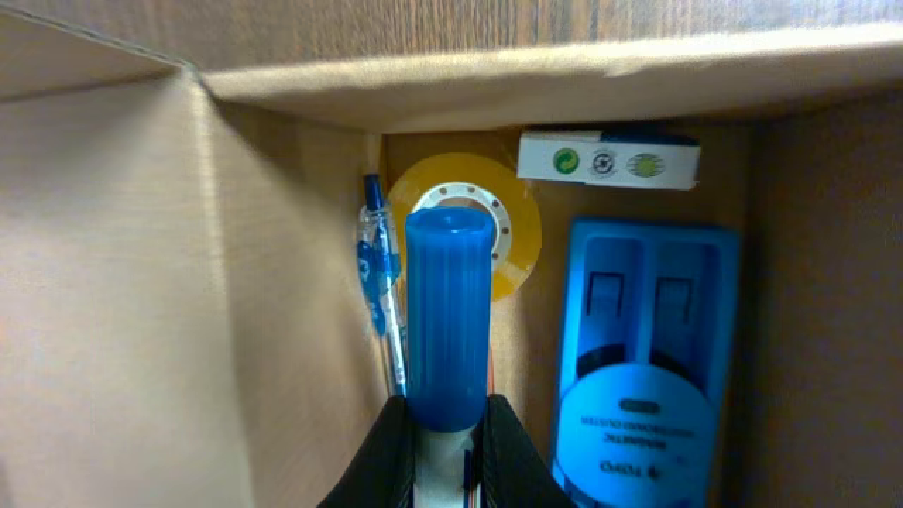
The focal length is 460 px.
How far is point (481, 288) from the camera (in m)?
0.07
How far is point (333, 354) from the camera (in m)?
0.14
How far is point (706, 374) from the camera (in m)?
0.15
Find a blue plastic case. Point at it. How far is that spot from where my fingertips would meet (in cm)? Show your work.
Where the fingertips would meet: at (447, 417), depth ≈ 9.5 cm
Blue plastic case: at (651, 298), depth ≈ 15.1 cm
Forward = object depth − fingertip depth = 15.1 − 9.5 = 5.6 cm
Right of the fingertips ≈ 6.7 cm
Down from the fingertips ≈ -1.9 cm
Distance = √(forward² + right² + down²) = √(5.6² + 6.7² + (-1.9)²) = 8.9 cm
